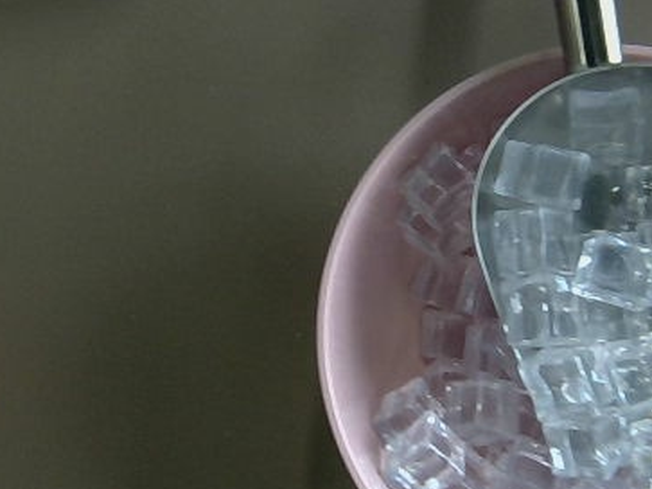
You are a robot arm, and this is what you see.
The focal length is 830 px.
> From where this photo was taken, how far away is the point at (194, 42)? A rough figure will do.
39cm.
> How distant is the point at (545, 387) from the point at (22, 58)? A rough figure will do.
28cm.
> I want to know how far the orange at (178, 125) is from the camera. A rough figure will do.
Can't see any orange.
